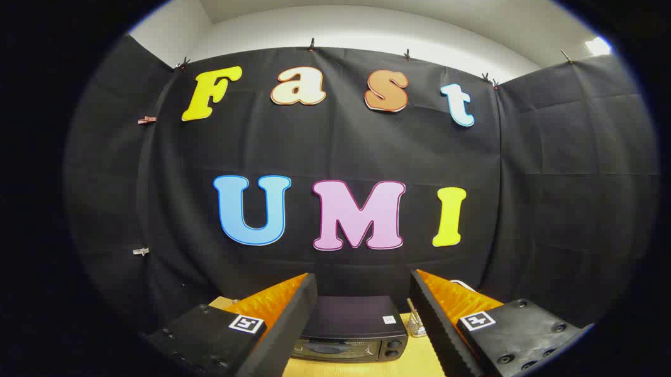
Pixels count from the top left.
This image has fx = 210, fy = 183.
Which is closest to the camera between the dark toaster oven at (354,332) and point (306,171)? The dark toaster oven at (354,332), by the look of it.
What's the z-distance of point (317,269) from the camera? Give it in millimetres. Estimated at 781 millimetres.
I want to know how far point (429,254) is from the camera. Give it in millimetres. Maybe 805 millimetres.
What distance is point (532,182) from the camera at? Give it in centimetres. About 65.3 centimetres.
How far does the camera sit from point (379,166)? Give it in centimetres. Approximately 78.9 centimetres.
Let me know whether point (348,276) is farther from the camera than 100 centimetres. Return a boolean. False
